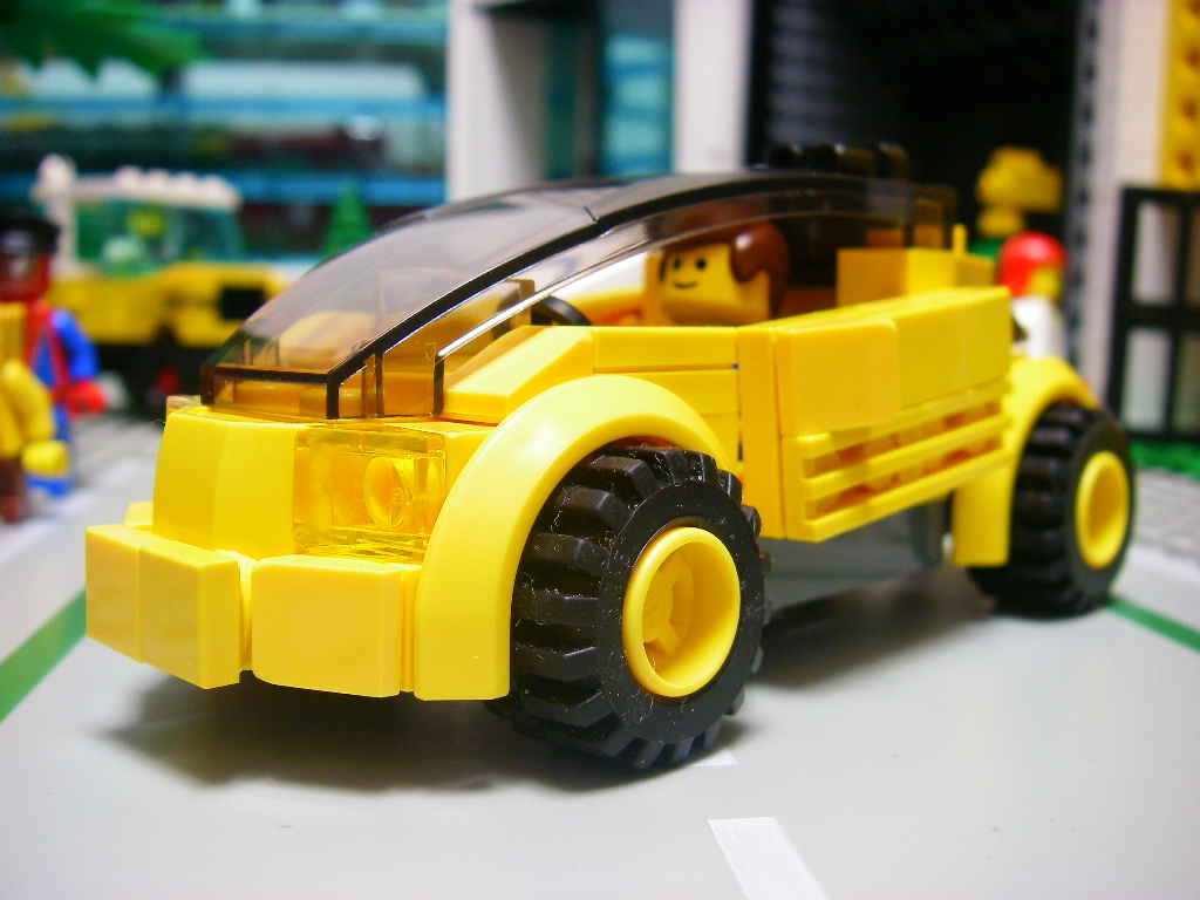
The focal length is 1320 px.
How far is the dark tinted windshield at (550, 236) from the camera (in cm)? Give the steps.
Opposite edges: (204, 400), (883, 177)
Actual size ≈ 6.2 cm
Size in the image = sqrt((883 - 204)^2 + (400 - 177)^2) = 715 px
Distance = focal length * actual size / size in the image = 1320 * 6.2 / 715 = 11.4 cm
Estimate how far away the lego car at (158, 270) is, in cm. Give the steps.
Opposite edges: (37, 169), (198, 380)
Actual size ≈ 7.5 cm
Size in the image = sqrt((198 - 37)^2 + (380 - 169)^2) = 265 px
Distance = focal length * actual size / size in the image = 1320 * 7.5 / 265 = 37.4 cm
